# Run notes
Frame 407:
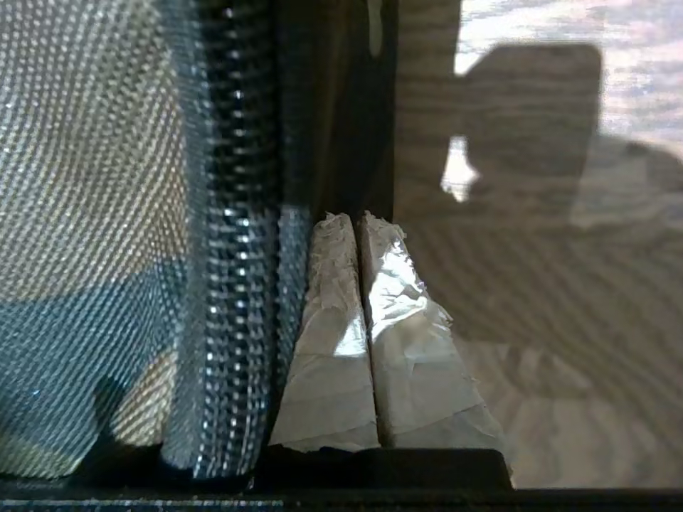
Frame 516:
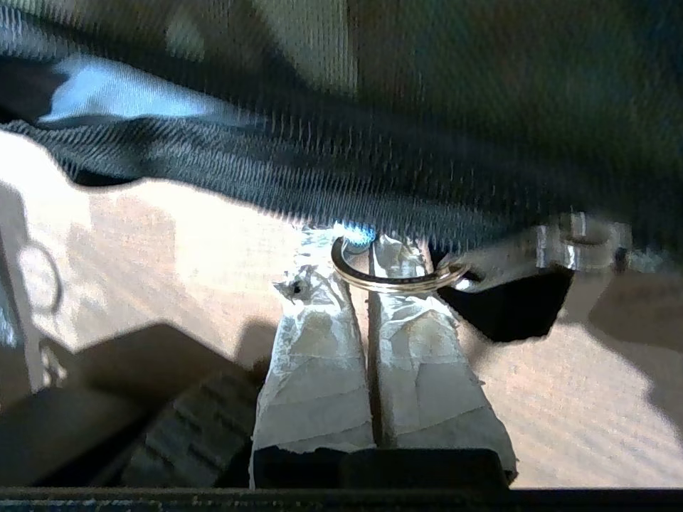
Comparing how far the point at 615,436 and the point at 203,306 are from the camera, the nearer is the point at 615,436.
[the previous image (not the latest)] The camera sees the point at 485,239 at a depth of 209 millimeters.
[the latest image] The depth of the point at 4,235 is 470 millimeters.
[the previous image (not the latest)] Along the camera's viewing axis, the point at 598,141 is 192 millimeters out.
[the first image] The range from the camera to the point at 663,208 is 195 millimeters.
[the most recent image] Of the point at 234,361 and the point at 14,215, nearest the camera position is the point at 234,361.
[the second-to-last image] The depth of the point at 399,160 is 205 millimeters.
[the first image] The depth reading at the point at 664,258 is 200 millimeters.
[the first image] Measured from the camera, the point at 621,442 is 224 millimeters away.
